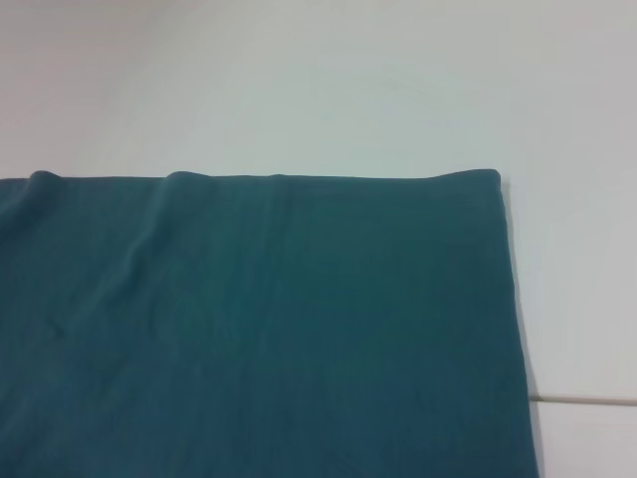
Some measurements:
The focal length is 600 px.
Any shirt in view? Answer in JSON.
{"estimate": true}
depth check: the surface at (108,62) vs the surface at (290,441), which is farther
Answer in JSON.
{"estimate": "surface at (108,62)"}
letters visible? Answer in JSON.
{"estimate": false}
